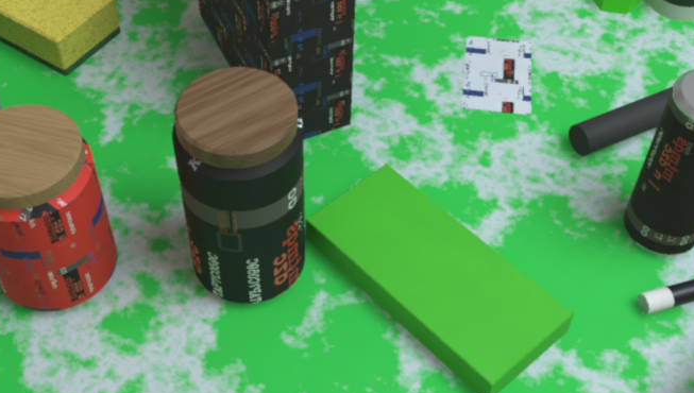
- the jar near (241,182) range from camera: 55.4 cm
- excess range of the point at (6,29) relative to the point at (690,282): 13.5 cm
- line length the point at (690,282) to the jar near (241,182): 31.3 cm
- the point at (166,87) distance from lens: 78.6 cm
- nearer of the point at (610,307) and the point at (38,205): The point at (38,205)
